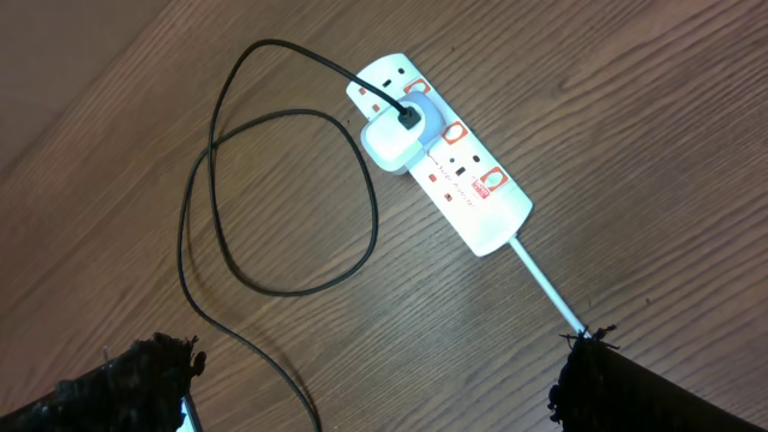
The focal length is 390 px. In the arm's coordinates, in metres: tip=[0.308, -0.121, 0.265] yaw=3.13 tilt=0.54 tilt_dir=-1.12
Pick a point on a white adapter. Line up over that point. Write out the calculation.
White adapter: at (436, 149)
Going straight down, the gripper lands at: (457, 266)
Error right in the picture ≈ -0.017 m
Error up in the picture ≈ 0.105 m
Picture right, in the arm's axes = (cos(yaw), sin(yaw)) = (cos(3.13), sin(3.13)) = (-1.000, 0.012)
Picture up, in the arm's axes = (-sin(yaw), cos(yaw)) = (-0.012, -1.000)
Move = error right × picture right + error up × picture up = -0.017 × (-1.000, 0.012) + 0.105 × (-0.012, -1.000) = (0.016, -0.105) m
New position = tip + move = (0.308, -0.121) + (0.016, -0.105) = (0.324, -0.226) m
Length of the move = √(0.016² + (-0.105)²) = 0.106 m
Lined up before moving (within 0.02 m)? 0.106 ≥ 0.02, so no
